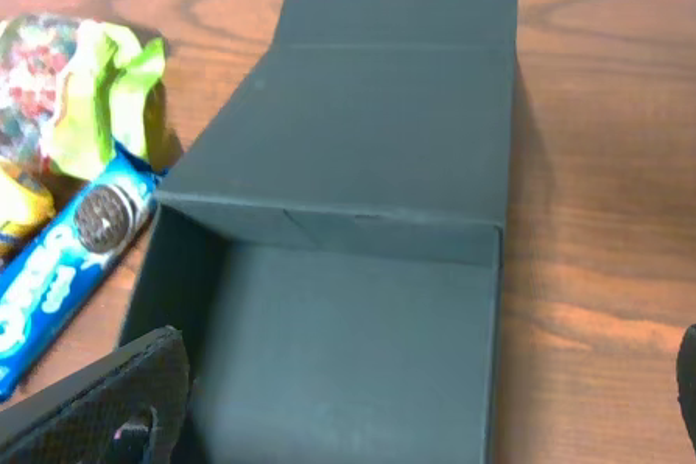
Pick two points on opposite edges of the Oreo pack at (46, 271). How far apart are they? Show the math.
Physical size ≈ 4.9 cm
Edge pixels: (22, 252), (83, 301)
Size in the image = √((83 - 22)² + (301 - 252)²) = 78 px
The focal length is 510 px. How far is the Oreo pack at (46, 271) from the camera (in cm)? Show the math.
Depth = focal length × physical size / size in the image = 510 × 4.9 / 78 = 32.0 cm
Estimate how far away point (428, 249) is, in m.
0.309
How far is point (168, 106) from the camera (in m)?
0.413
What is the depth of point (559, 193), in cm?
34.1
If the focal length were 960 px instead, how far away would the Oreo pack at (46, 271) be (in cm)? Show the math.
Depth = focal length × physical size / size in the image = 960 × 4.9 / 78 = 60.3 cm
